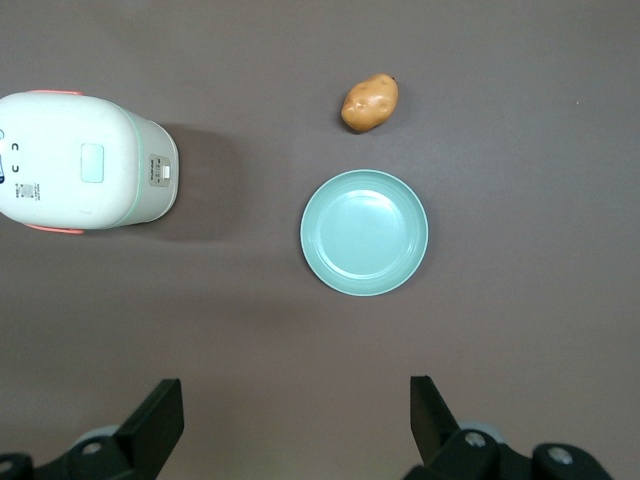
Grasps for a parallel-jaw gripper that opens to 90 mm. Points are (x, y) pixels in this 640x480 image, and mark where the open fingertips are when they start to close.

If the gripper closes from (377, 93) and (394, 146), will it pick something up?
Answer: No

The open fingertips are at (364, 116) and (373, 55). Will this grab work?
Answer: No

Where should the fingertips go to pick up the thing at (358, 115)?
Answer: [[358, 79], [381, 131]]

